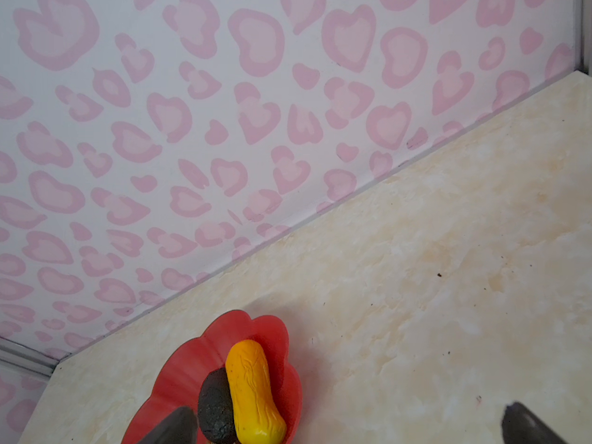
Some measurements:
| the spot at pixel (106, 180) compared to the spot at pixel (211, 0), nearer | The spot at pixel (211, 0). |
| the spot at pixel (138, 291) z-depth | 696 millimetres. |
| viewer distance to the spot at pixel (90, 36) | 440 millimetres. |
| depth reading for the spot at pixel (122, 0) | 418 millimetres. |
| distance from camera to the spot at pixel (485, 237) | 332 millimetres. |
